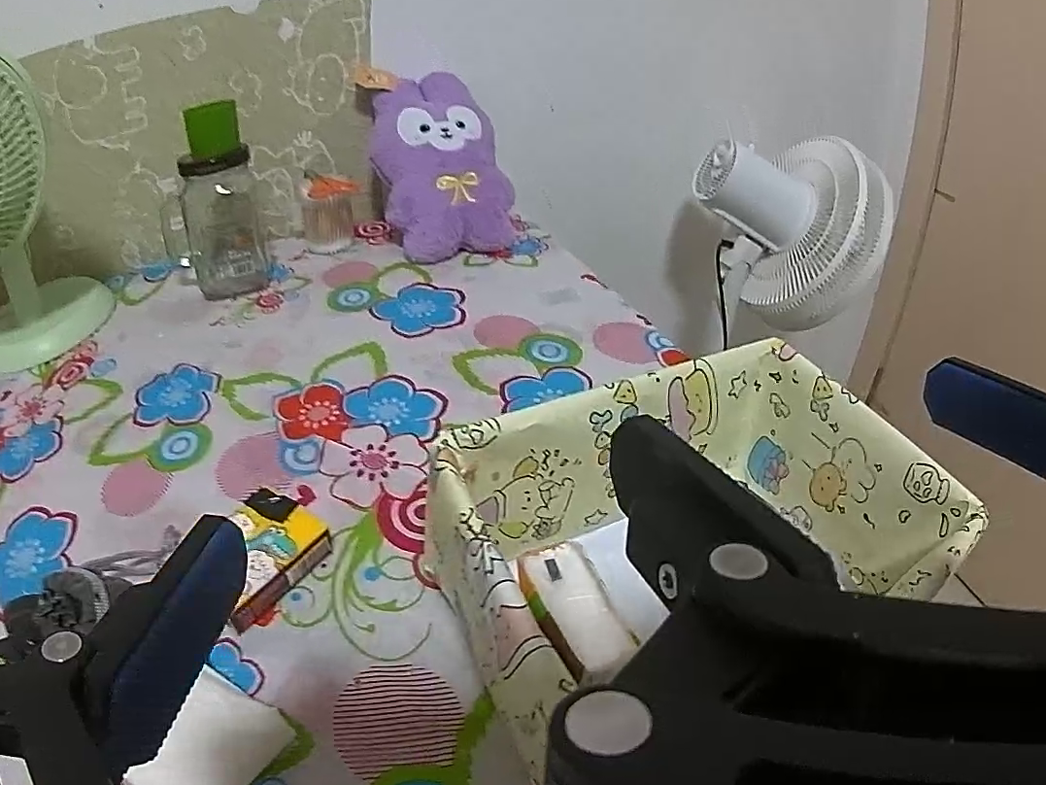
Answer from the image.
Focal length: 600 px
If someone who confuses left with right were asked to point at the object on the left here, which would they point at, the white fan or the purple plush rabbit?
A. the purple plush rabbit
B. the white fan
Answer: B
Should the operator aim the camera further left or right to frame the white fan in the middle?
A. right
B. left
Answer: A
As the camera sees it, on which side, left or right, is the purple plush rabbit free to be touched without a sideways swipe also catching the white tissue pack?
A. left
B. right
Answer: B
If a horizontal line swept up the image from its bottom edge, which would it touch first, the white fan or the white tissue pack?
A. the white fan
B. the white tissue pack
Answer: B
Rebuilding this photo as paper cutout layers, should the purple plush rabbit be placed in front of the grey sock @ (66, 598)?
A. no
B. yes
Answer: A
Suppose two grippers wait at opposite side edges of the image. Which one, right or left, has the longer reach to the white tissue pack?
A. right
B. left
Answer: A
